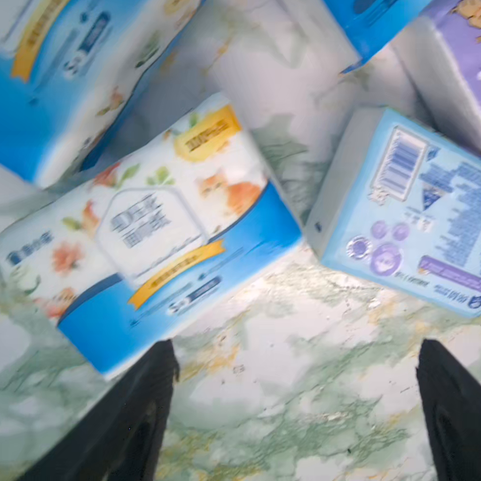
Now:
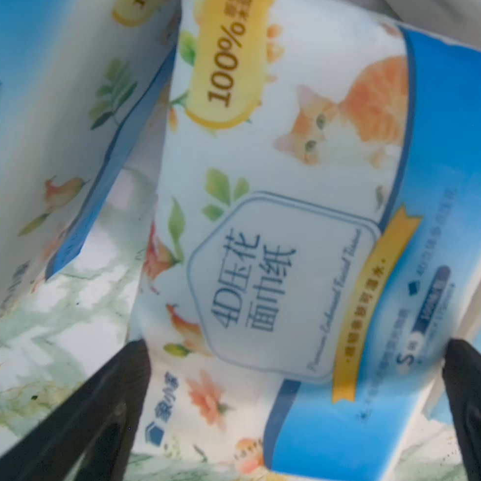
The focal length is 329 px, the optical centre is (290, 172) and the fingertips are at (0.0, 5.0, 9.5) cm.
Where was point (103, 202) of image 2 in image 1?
[119, 127]
